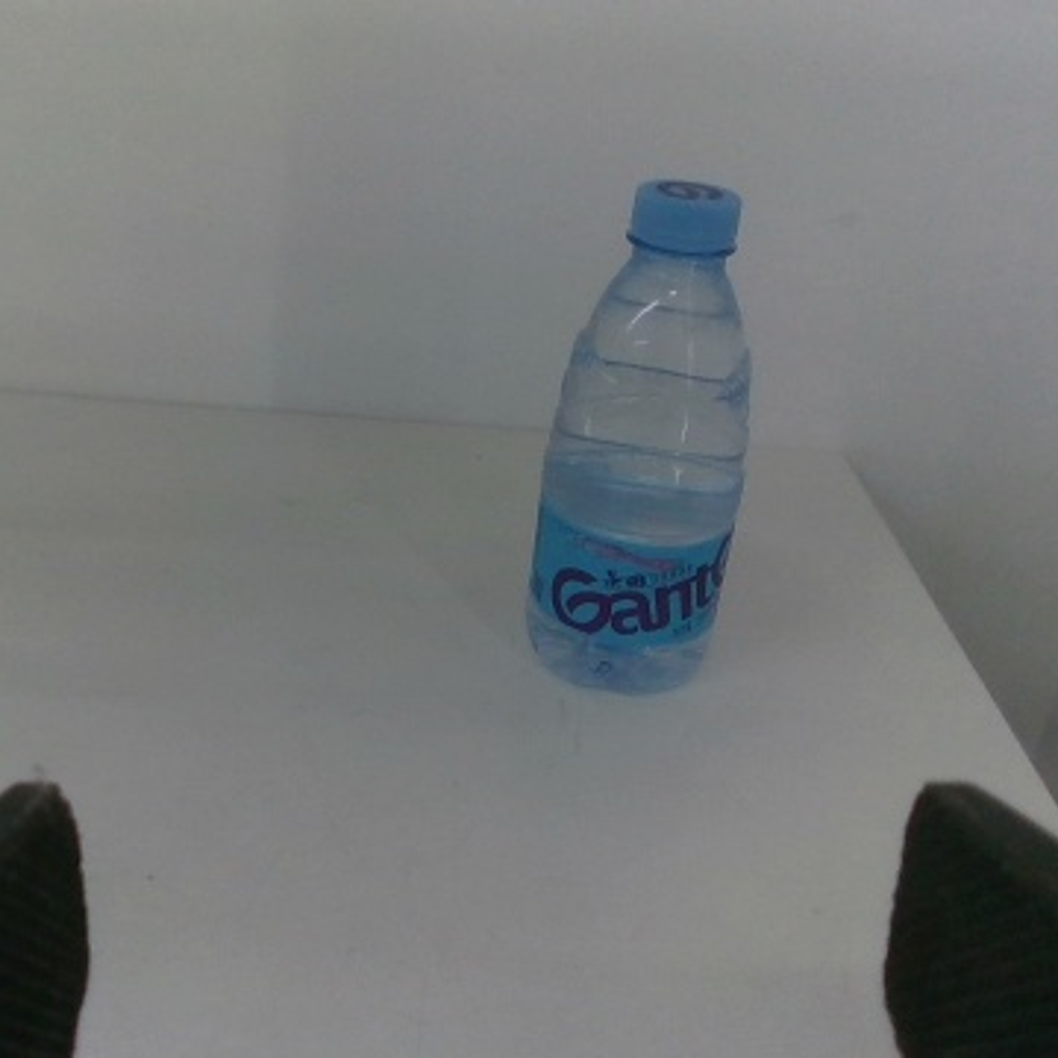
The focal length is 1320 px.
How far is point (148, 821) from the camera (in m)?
0.370
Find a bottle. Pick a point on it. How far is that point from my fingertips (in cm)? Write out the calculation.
Where the fingertips would meet: at (483, 894), depth ≈ 11.9 cm
Bottle: at (645, 454), depth ≈ 40.6 cm
Forward = object depth - fingertip depth = 40.6 - 11.9 = 28.7 cm
Right of the fingertips ≈ 6.7 cm
Down from the fingertips ≈ -5.7 cm
Total distance = √(forward² + right² + down²) = √(28.7² + 6.7² + (-5.7)²) = 30.0 cm
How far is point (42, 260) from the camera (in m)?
0.598
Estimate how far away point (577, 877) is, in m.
0.364
